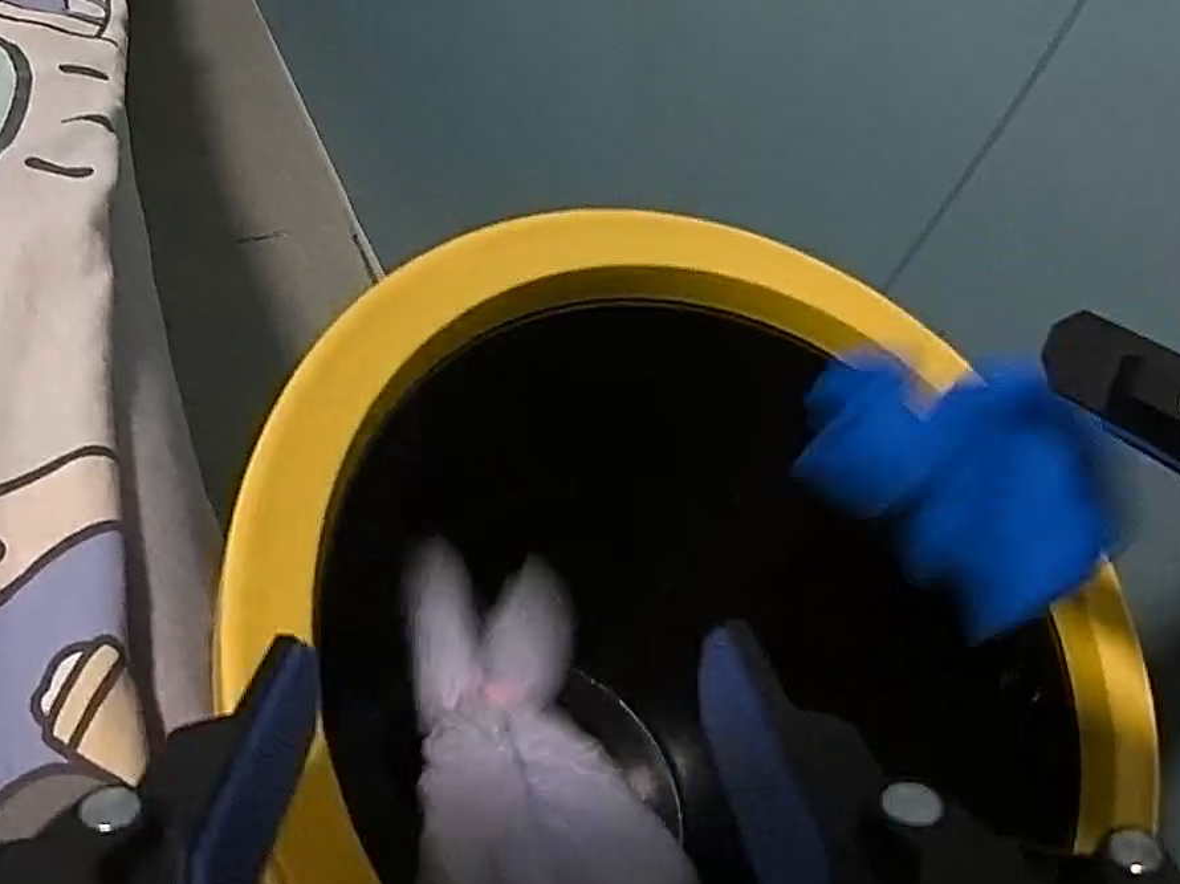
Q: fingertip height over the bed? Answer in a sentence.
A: I'd estimate 8.3 cm.
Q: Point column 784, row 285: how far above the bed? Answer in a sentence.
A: It's 6.5 cm up.
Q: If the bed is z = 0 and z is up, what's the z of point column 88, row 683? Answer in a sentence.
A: Its height is 0.0 cm.
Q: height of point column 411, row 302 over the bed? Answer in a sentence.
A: It's 6.9 cm up.
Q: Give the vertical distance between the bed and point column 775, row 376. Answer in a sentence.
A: It's 3.5 cm up.
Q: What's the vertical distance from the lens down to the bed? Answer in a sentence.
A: It's 20.2 cm up.
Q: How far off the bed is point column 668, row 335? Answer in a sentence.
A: It's 4.1 cm up.
